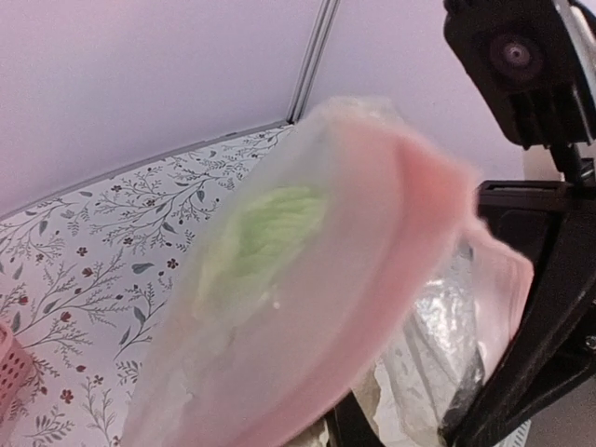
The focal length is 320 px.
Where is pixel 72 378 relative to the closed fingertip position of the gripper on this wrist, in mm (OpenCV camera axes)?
(-258, 132, 179)

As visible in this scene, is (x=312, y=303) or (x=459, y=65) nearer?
(x=312, y=303)

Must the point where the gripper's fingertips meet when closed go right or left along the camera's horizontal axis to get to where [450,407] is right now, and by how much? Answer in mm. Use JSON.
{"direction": "right", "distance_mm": 40}

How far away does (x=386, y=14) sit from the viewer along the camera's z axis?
0.60 m

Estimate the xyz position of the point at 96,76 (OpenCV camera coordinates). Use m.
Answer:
(-0.315, -0.227, 0.402)

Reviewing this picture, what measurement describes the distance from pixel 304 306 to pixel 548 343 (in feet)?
0.22

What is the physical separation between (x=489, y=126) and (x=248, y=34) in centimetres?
53.4

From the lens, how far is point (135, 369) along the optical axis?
311mm

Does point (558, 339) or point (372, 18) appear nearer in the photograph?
point (558, 339)

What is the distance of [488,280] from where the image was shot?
73 millimetres

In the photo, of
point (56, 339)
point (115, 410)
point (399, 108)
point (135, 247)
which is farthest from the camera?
point (399, 108)

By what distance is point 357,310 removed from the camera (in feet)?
0.28

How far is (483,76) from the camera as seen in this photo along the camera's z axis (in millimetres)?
74

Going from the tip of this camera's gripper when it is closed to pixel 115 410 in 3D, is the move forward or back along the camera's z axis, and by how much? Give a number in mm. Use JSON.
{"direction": "forward", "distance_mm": 175}

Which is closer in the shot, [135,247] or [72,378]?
[72,378]

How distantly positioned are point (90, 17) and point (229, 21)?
27.1 centimetres

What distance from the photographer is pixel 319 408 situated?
7.5 centimetres

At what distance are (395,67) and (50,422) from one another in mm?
863

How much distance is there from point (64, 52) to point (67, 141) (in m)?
0.15

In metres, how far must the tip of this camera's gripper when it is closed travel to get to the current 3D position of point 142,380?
0.30

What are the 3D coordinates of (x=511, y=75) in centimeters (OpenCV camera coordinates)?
(5.9, -3.9, 6.7)

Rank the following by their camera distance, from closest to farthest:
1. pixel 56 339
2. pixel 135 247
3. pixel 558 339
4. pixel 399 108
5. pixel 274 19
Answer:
1. pixel 558 339
2. pixel 56 339
3. pixel 135 247
4. pixel 274 19
5. pixel 399 108

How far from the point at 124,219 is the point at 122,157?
6.19 inches

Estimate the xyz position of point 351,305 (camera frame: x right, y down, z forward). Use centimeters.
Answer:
(1.6, 2.4, 8.5)

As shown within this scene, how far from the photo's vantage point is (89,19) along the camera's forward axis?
0.33m

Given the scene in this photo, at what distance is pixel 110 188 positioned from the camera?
494 millimetres

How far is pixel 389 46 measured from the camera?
24.79 inches
